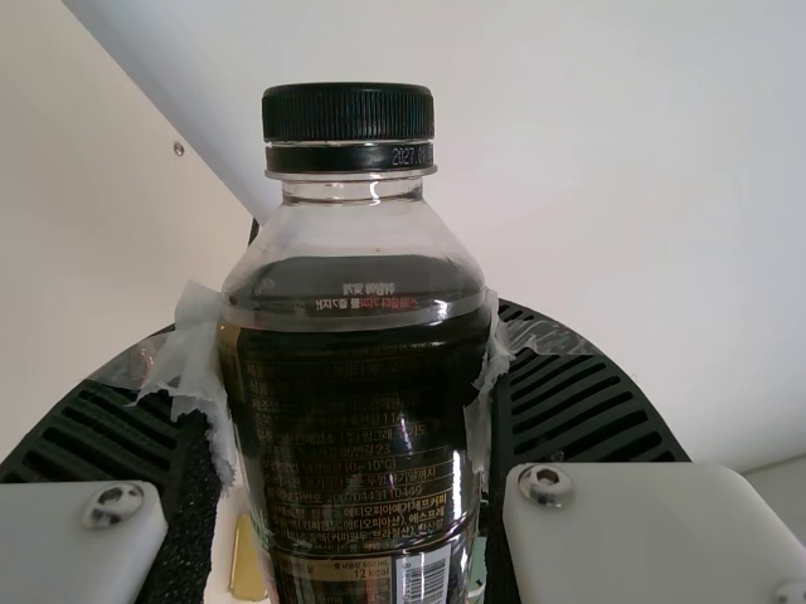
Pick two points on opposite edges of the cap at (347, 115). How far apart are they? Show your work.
Real span ≈ 1.6 cm
Edge pixels: (347, 83), (349, 171)
Span in pixels = √((349 − 347)² + (171 − 83)²) = 88 px
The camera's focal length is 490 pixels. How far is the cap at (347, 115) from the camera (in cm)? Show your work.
Depth = focal length × real span ÷ span in pixels = 490 × 1.6 ÷ 88 = 8.9 cm
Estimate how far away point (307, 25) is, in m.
0.470
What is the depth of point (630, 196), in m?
0.574
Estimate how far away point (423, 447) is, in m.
0.095
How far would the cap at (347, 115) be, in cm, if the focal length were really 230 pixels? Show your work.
Depth = focal length × real span ÷ span in pixels = 230 × 1.6 ÷ 88 = 4.2 cm
